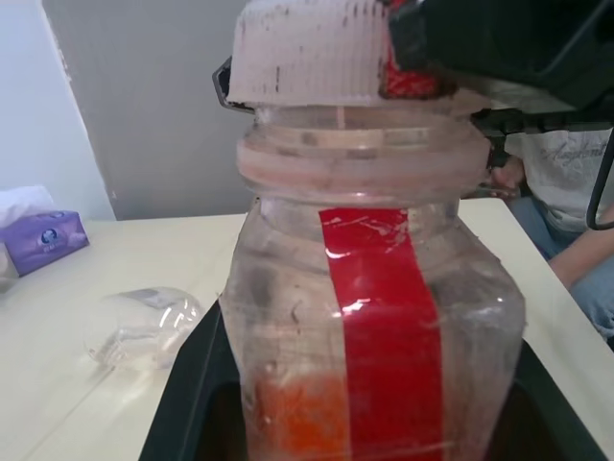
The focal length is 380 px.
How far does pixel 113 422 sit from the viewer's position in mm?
279

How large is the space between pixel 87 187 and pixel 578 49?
0.913m

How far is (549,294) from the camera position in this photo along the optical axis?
343 millimetres

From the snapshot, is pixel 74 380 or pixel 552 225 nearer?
pixel 74 380

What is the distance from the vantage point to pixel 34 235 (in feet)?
1.914

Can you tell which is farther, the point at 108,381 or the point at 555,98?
the point at 108,381

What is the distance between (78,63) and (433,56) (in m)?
0.892

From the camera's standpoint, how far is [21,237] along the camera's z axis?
572 mm

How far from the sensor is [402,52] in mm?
64

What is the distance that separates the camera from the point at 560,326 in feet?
0.993

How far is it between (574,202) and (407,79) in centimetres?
99.3

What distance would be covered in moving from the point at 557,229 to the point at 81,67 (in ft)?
3.687

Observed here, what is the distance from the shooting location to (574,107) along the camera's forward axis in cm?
6.9

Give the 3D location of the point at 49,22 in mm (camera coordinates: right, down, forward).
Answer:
(-498, -402, 726)

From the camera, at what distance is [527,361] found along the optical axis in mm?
67

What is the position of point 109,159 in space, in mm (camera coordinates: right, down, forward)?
(-435, -156, 830)

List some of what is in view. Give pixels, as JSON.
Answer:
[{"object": "glass", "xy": [145, 327]}, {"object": "uneven twist could splash drink", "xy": [296, 418]}]

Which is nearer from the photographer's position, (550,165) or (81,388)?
(81,388)
